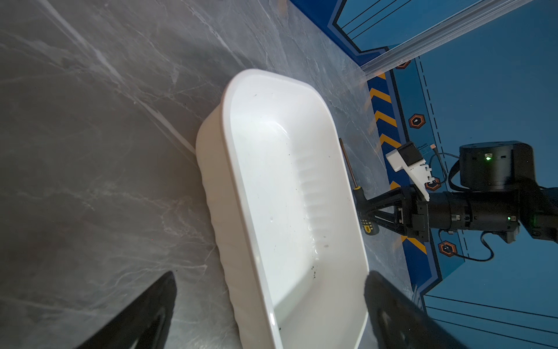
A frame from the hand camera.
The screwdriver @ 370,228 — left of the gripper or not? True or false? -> false
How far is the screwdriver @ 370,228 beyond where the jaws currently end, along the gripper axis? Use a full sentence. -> For the fingertips to be even with the screwdriver @ 370,228, the arm must advance 9.3in.
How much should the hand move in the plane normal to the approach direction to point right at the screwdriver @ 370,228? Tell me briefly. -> The gripper should go 7.8in right and 7.1in down.
